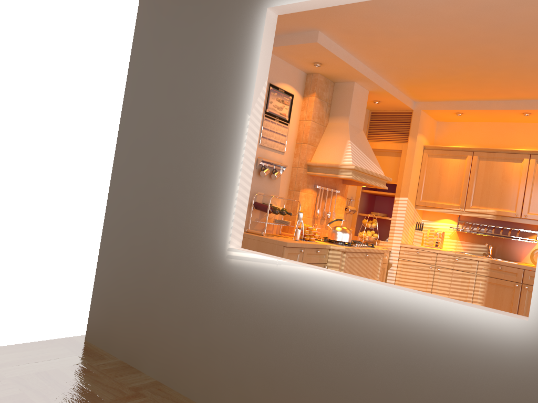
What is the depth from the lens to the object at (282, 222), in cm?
461.4
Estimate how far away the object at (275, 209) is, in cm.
448.0
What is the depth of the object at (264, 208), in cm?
438.9
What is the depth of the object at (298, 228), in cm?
434.8
